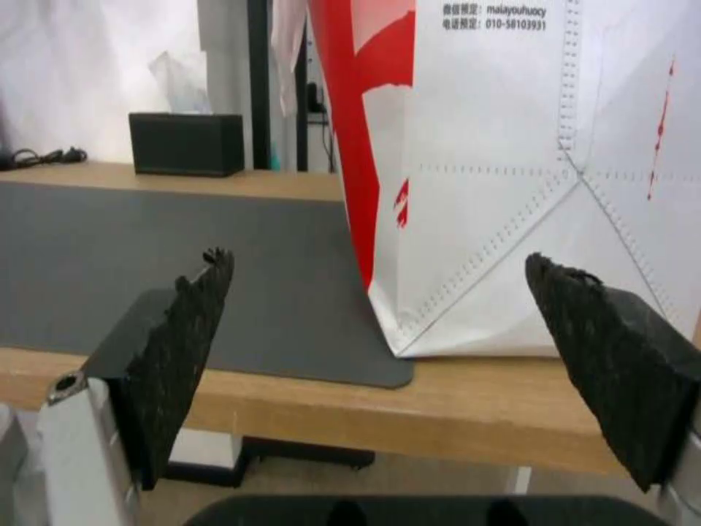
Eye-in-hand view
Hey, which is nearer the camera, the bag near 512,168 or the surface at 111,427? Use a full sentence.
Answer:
The nearer to the camera, of the bag near 512,168 and the surface at 111,427, is the surface at 111,427.
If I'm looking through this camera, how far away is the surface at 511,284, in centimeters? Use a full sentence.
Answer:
From the lens, the surface at 511,284 is about 23.0 centimeters away.
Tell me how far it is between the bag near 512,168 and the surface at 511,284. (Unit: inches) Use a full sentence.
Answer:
Taking depth into account, the bag near 512,168 and the surface at 511,284 are 2.2 inches apart.
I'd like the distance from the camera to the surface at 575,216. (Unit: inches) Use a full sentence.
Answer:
From the lens, the surface at 575,216 is about 8.5 inches away.
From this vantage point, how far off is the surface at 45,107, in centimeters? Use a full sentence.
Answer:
The surface at 45,107 appears at a camera distance of 88.0 centimeters.
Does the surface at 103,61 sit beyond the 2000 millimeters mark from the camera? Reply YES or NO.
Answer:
NO.
